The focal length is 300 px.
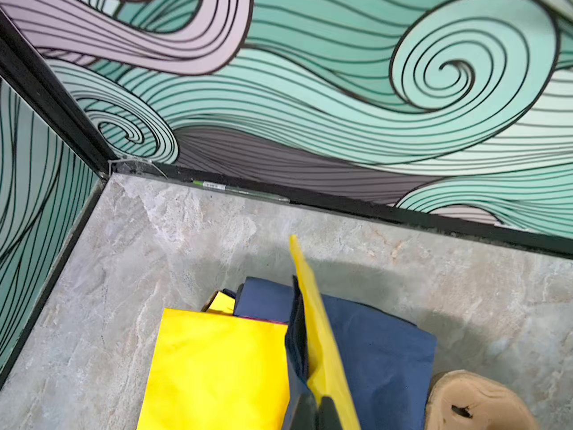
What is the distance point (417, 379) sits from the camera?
0.815 ft

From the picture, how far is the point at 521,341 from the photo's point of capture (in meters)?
0.33

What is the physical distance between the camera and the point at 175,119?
40.2 centimetres

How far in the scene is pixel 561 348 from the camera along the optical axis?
1.061ft

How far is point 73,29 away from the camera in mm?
327

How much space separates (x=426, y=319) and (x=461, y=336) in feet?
0.14

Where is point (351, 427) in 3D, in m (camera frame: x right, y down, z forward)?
(0.024, 0.072, 0.102)

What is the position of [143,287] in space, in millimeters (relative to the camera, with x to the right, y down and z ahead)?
(-175, 86, 381)

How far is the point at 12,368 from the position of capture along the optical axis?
1.131 ft

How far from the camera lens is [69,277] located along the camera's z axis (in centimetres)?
38.9

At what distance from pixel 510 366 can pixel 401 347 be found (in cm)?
17.4

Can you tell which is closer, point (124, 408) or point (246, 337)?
point (246, 337)

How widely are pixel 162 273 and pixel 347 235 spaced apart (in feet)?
0.80

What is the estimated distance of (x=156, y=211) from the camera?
1.406 feet

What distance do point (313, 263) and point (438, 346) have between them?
0.18 meters

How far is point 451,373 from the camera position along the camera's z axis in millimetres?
258

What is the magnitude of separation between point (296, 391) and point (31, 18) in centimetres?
40.8

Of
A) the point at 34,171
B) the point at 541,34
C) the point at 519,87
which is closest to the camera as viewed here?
the point at 541,34

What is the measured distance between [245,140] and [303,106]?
0.326ft

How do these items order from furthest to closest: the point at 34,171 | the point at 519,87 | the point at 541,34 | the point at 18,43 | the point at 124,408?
the point at 34,171 > the point at 18,43 > the point at 124,408 > the point at 519,87 > the point at 541,34

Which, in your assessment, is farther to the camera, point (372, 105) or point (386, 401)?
point (372, 105)

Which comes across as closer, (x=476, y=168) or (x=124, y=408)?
(x=124, y=408)

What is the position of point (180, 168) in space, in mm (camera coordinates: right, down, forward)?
(-160, -64, 479)
